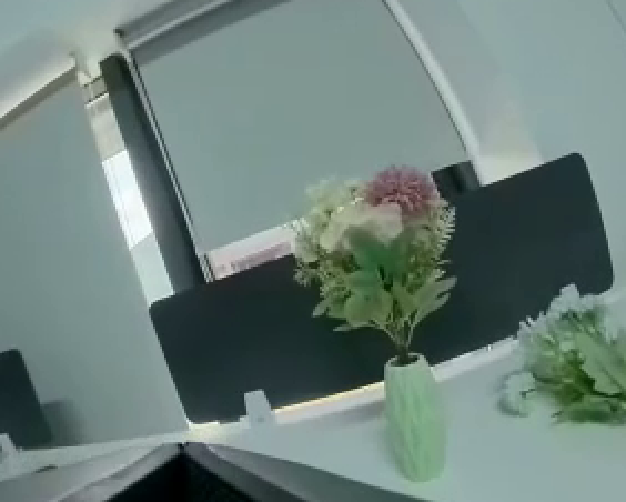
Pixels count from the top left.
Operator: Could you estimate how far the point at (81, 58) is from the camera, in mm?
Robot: Roughly 727 millimeters.
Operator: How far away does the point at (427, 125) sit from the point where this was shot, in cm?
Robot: Maybe 80.8 centimeters.
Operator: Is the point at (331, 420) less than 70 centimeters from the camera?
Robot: yes
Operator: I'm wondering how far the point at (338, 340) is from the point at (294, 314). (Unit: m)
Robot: About 0.079 meters, straight-line.
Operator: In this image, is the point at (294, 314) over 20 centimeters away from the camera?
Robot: yes
